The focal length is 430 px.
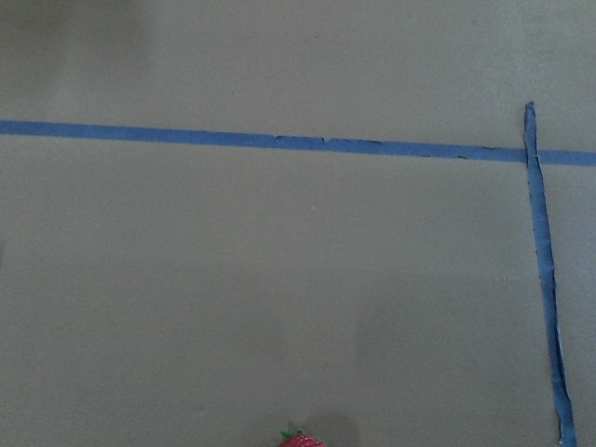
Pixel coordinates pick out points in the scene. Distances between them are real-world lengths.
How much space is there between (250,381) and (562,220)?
0.212 meters

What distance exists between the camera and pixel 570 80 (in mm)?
297

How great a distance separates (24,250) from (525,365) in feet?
0.962

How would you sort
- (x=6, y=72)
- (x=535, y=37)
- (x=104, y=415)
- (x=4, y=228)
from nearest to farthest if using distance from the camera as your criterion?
(x=104, y=415), (x=4, y=228), (x=6, y=72), (x=535, y=37)

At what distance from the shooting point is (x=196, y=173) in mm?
267

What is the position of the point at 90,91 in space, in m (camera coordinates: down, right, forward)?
(-0.087, -0.134, 0.280)

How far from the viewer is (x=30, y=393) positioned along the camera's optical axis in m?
0.228

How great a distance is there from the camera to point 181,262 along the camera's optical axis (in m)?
0.251

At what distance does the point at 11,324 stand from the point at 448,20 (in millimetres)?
339

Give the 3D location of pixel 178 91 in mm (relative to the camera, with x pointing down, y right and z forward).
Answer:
(-88, -78, 282)

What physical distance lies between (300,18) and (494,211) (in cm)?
18.5

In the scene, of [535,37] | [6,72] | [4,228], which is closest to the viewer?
[4,228]

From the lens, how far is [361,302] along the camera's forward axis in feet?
0.817

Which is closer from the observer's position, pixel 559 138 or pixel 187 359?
pixel 187 359

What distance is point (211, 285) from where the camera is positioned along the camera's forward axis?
0.248 m

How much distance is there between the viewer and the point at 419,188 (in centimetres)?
27.0

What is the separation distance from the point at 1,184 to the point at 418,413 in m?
0.276

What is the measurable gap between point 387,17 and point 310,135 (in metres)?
0.109

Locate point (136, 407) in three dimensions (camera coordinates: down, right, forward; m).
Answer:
(0.096, -0.086, 0.229)

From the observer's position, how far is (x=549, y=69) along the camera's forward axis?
0.981 feet

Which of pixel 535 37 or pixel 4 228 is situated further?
pixel 535 37

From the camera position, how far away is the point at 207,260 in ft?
0.827

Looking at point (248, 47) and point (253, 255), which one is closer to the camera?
point (253, 255)
